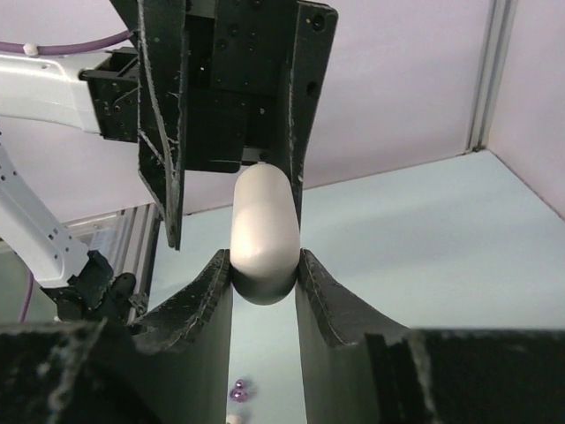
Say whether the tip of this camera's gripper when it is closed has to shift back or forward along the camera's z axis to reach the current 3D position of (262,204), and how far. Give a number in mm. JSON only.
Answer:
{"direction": "back", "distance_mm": 21}

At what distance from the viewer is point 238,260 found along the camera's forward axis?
0.394ft

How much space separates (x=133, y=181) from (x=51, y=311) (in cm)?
30.4

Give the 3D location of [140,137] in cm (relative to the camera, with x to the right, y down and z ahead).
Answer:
(-7.9, -4.1, 20.7)

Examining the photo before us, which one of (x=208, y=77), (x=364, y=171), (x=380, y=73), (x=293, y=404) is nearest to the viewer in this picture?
(x=208, y=77)

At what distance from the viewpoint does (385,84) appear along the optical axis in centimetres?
75.4

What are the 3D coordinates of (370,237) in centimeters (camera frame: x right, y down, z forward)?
(15.4, 4.4, 67.6)

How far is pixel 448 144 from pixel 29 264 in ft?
2.726

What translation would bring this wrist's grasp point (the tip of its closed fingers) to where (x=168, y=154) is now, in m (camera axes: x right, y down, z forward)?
(-0.045, -0.044, 0.021)

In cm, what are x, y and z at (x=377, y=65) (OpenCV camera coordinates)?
(17.9, -27.7, 72.7)

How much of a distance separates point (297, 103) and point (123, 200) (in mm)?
752

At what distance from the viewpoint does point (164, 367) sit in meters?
0.049

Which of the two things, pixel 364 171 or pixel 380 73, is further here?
pixel 364 171

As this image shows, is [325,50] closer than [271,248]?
No

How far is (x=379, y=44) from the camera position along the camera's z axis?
703 mm

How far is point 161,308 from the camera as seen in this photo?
0.283ft

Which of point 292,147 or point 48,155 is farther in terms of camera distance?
point 48,155

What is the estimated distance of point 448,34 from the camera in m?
0.707

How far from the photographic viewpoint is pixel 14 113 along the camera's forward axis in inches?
12.61

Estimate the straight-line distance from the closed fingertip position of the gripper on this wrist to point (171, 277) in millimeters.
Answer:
572

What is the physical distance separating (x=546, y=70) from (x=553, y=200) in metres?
0.215

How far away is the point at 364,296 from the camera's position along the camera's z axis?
1.924 ft

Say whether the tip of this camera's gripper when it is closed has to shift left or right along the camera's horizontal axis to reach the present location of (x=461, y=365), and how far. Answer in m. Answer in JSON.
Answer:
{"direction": "right", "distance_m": 0.022}

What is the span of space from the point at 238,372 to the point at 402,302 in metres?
0.257

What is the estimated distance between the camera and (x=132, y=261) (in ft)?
2.371

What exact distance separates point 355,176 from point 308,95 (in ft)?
2.353

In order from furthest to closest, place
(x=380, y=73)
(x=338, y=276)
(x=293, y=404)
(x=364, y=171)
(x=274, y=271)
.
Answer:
(x=364, y=171) → (x=380, y=73) → (x=338, y=276) → (x=293, y=404) → (x=274, y=271)
